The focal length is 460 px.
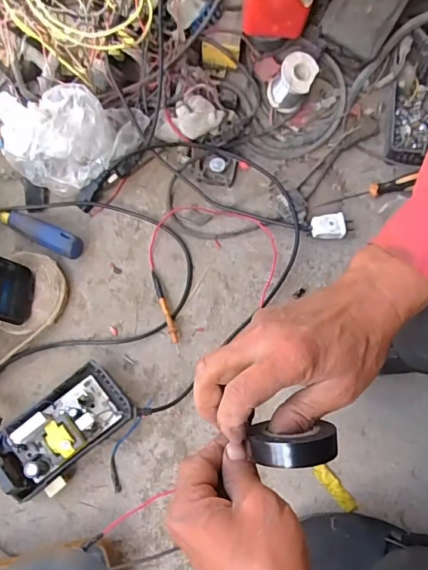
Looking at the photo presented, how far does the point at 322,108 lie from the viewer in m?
0.750

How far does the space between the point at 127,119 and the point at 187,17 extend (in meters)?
0.181

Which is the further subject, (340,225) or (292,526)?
(340,225)

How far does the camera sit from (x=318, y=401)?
31.1 cm

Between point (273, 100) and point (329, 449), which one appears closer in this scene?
point (329, 449)

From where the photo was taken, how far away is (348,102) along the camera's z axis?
720 millimetres

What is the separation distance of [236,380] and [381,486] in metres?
0.351

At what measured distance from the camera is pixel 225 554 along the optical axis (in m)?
0.246

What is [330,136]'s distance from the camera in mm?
721

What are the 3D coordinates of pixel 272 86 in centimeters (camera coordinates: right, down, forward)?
(8.3, -28.2, 73.6)

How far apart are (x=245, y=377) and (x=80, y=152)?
1.583 feet

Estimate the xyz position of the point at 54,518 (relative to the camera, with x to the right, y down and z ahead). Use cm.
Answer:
(-19.0, 27.8, 50.1)

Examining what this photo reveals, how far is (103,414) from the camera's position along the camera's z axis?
53.4 centimetres

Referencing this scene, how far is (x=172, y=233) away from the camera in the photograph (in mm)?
657

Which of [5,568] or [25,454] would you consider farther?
[25,454]

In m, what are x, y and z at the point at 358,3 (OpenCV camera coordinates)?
(0.194, -0.373, 0.711)

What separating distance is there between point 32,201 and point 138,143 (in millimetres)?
172

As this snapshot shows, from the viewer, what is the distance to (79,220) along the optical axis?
0.659m

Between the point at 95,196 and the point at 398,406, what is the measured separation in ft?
1.603

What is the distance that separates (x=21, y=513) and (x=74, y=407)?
0.462ft

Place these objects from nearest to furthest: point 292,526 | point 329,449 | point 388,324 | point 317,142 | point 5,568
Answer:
point 292,526
point 329,449
point 388,324
point 5,568
point 317,142

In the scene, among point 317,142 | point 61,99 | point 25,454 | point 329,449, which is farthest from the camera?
point 317,142

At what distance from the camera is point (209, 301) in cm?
62.2
